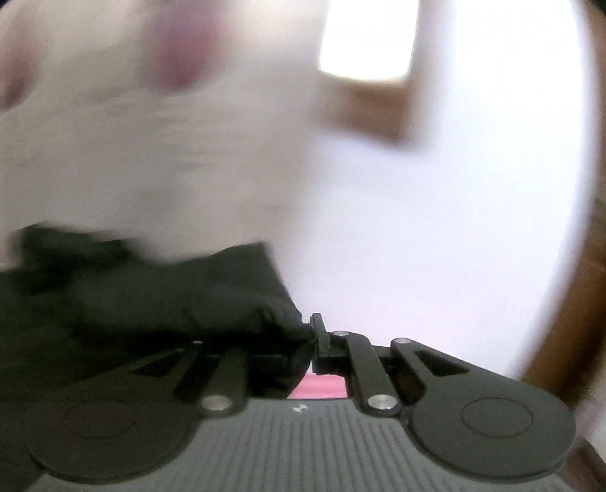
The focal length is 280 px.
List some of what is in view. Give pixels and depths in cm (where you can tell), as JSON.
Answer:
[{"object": "black jacket", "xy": [171, 303]}, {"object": "white wall", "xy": [436, 227], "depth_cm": 38.2}]

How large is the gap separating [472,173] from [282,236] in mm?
297

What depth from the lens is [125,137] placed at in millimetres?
269

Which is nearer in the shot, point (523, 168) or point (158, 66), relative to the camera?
point (158, 66)

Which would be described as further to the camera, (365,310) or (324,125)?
(365,310)

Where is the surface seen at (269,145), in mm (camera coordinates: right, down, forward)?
(-42, -125, 303)

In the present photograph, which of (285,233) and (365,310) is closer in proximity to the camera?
(285,233)

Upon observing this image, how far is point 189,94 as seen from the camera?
0.25m

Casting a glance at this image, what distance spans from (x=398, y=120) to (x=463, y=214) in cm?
17.3

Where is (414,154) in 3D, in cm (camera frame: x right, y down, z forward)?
(14.7, -13.7, 34.6)

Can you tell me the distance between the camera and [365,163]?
345mm

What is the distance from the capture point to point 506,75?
30.8cm

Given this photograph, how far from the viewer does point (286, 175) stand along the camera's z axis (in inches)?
12.74

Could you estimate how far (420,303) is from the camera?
0.42 meters

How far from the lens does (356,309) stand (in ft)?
1.36

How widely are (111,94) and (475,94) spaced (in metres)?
0.51

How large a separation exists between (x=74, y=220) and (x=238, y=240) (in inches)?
9.85

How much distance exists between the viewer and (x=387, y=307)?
16.45 inches
